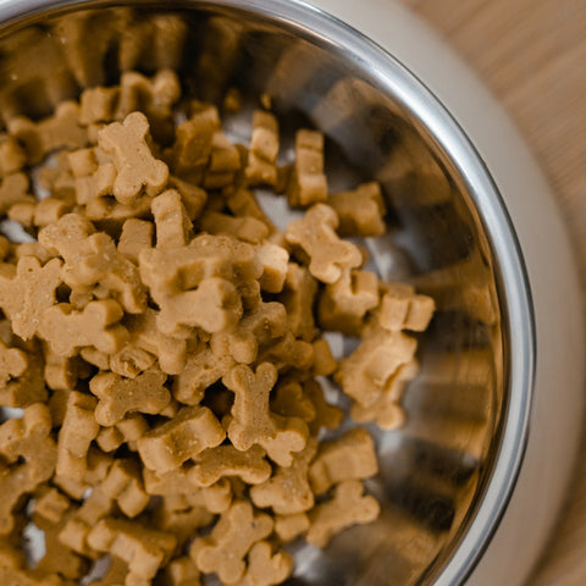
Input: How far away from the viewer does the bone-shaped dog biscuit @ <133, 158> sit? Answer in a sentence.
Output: It's 22cm away.
